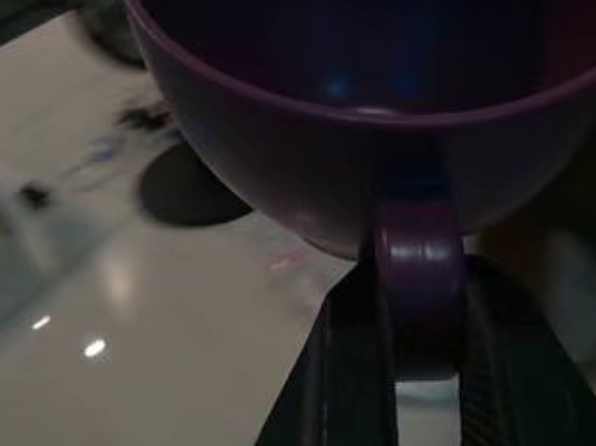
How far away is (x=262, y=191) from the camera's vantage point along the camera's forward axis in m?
0.120

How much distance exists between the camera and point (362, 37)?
167 mm

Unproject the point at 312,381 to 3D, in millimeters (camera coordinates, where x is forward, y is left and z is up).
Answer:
(81, -2, -16)

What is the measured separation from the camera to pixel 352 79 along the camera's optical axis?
0.170 meters

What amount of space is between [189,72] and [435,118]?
34mm

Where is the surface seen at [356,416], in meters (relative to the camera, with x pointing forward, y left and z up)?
(0.075, -0.006, -0.018)

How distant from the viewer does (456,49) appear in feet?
0.535

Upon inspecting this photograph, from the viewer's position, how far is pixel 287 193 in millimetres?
115

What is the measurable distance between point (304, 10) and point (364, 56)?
0.056ft

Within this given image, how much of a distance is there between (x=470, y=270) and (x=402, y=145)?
0.70 inches

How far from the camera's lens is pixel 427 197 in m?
0.103

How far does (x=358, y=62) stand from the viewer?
169 millimetres

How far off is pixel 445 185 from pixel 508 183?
10mm

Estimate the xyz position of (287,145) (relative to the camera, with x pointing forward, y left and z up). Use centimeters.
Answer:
(10.4, 0.1, 1.0)

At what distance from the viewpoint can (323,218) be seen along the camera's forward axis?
0.117 m

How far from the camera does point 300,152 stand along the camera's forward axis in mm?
104

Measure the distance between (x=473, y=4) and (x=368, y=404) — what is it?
4.19 inches
